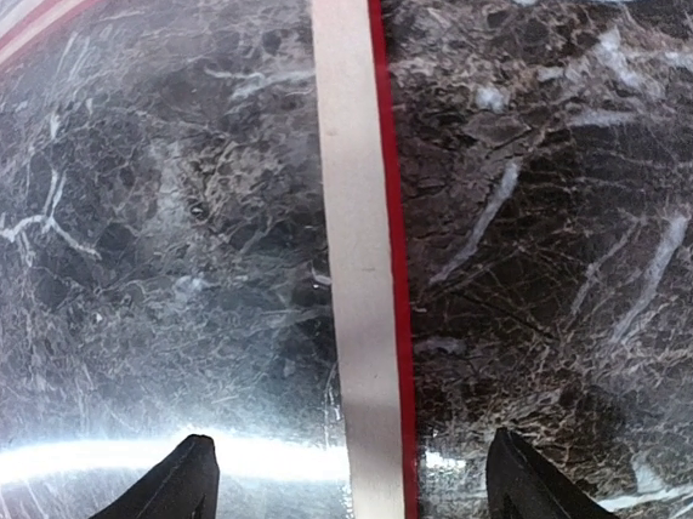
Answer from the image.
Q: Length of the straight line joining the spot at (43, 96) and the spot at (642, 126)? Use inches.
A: That's roughly 10.4 inches.
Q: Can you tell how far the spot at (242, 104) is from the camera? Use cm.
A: Somewhere near 13.1 centimeters.
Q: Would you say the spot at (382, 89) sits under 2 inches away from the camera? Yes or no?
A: no
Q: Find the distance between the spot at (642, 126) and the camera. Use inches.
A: Somewhere near 3.7 inches.
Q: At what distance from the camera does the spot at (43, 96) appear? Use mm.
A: 170 millimeters, roughly.
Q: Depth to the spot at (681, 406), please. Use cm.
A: 9.3 centimeters or so.
